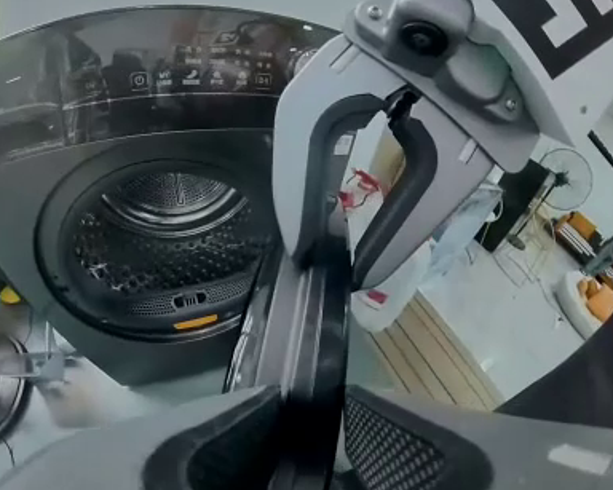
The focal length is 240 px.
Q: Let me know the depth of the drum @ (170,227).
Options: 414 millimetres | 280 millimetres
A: 414 millimetres
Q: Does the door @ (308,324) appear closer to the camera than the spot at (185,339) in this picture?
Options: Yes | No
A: Yes
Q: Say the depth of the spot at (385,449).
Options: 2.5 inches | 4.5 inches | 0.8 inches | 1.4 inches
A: 2.5 inches
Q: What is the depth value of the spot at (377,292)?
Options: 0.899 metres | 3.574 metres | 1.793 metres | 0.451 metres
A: 0.899 metres
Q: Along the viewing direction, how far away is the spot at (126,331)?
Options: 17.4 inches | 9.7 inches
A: 17.4 inches
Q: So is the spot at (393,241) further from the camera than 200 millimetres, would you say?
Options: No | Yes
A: No
